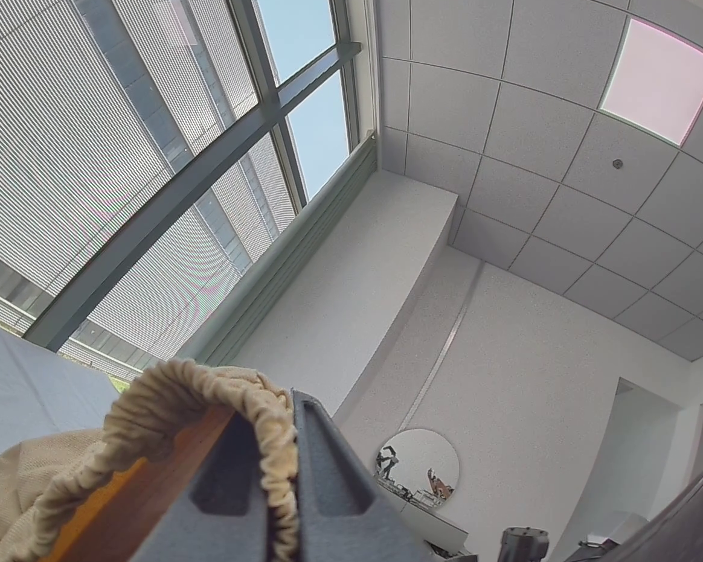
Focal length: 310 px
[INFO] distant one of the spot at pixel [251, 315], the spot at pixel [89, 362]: the spot at pixel [251, 315]
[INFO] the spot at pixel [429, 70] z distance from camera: 6 ft
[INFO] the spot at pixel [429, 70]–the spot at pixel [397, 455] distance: 9 ft
